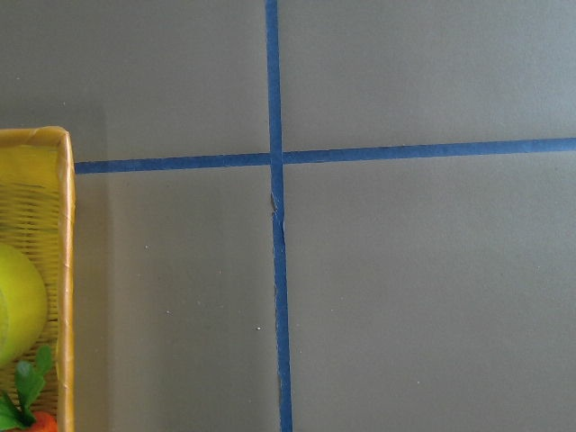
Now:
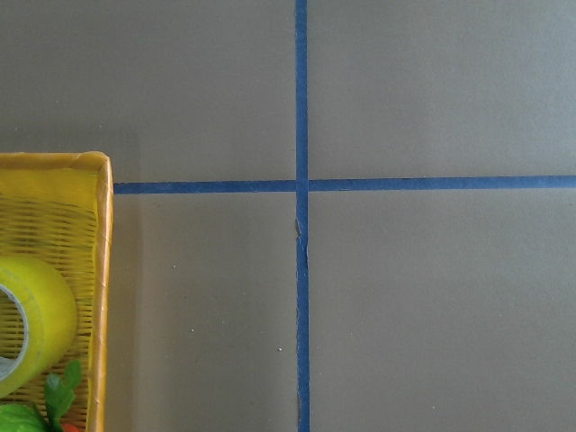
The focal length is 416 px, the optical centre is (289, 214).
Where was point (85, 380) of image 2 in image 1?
[55, 365]
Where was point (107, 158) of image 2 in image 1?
[66, 133]
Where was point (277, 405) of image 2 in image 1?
[257, 386]
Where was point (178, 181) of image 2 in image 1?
[147, 158]
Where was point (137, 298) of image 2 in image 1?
[109, 281]
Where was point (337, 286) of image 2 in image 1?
[316, 262]
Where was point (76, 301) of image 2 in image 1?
[46, 285]
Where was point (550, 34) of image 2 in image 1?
out of view
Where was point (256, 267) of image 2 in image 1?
[232, 245]
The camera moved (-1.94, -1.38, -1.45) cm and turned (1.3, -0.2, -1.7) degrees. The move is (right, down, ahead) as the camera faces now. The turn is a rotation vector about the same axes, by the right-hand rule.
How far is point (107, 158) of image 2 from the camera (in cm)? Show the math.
In image 1: (66, 133)
Lens distortion: small
Corrected for the turn = (66, 133) rotated by (-1.3, 0.2, 1.7) degrees = (71, 136)
Shift in x = 71 - 107 = -36 px
Pixels from centre = 71 - 289 = -218 px
Depth = (focal length * move right - pixels from centre * move ahead) / shift = (416 * (-1.94) - (-218) * (-1.45)) / (-36) = (-807.04 - 316.1) / (-36) = -1123.14 / (-36) = 31.2 cm
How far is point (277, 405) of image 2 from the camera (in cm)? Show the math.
In image 1: (257, 386)
Lens distortion: small
Corrected for the turn = (257, 386) rotated by (-1.3, 0.2, 1.7) degrees = (253, 396)
Shift in x = 253 - 277 = -24 px
Pixels from centre = 253 - 289 = -36 px
Depth = (focal length * move right - pixels from centre * move ahead) / shift = (416 * (-1.94) - (-36) * (-1.45)) / (-24) = (-807.04 - 52.2) / (-24) = -859.24 / (-24) = 35.8 cm
